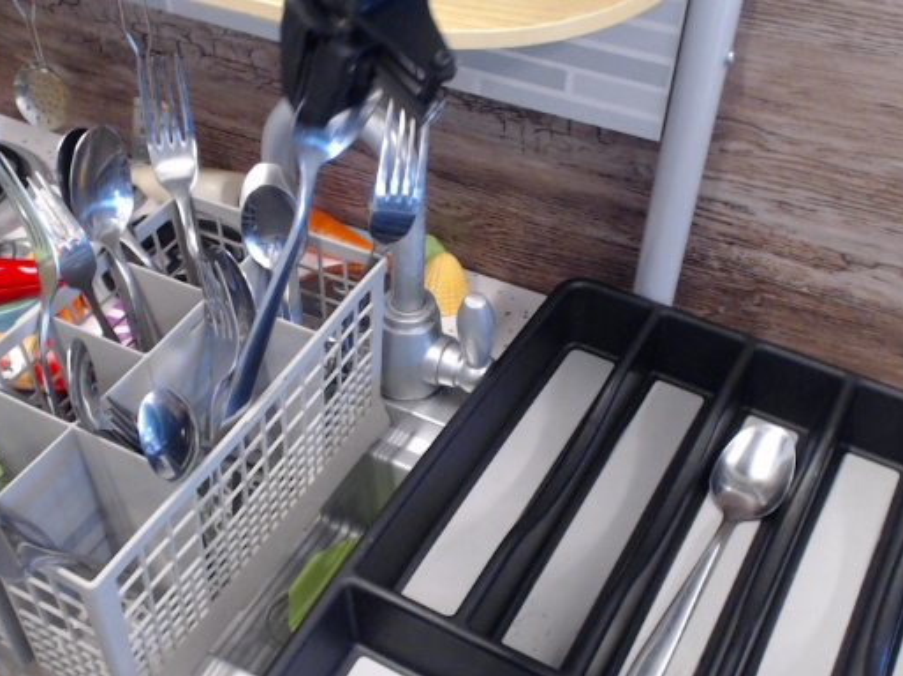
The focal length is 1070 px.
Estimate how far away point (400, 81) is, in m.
0.394
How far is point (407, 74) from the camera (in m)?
0.396
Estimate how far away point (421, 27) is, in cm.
38.3
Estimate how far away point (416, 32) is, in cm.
38.1
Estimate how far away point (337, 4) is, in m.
0.379
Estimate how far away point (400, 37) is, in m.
0.378
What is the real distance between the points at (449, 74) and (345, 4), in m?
0.045
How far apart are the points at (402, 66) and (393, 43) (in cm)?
2.1
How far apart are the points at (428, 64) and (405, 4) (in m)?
0.028
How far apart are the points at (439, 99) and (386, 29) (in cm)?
3.2
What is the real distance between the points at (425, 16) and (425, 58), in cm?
2.1
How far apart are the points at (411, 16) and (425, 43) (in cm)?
1.3
